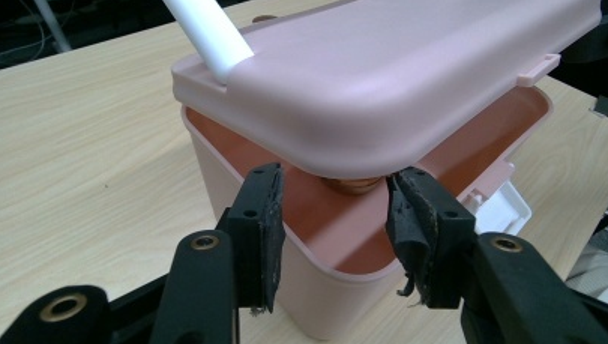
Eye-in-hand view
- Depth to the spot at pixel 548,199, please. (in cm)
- I'd estimate 33.2 cm.
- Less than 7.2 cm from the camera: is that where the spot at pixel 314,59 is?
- No
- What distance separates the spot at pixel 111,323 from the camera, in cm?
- 6.0 cm, roughly.
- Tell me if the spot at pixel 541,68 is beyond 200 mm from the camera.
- No
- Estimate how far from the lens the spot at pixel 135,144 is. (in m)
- Approximately 0.347 m.
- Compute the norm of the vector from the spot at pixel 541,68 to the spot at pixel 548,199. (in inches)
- They're about 10.1 in apart.
